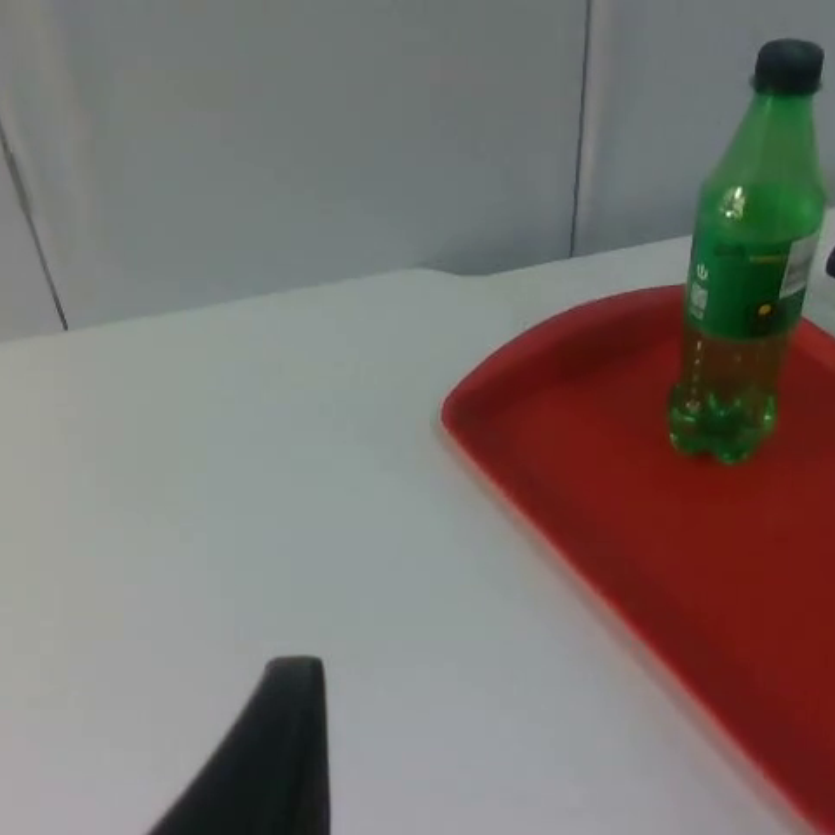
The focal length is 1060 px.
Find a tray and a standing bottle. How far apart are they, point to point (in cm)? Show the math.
Tray: at (764, 576), depth ≈ 56.6 cm
Standing bottle: at (738, 296), depth ≈ 55.0 cm
Offset in the image plane ≈ 14.7 cm
Depth offset = 56.6 - 55.0 = 1.6 cm
Total distance = sqrt(offset in the image plane^2 + depth offset^2) = sqrt(14.7^2 + 1.6^2) = 14.8 cm
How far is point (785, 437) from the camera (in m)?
0.646
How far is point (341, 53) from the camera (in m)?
0.704
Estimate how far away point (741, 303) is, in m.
0.552
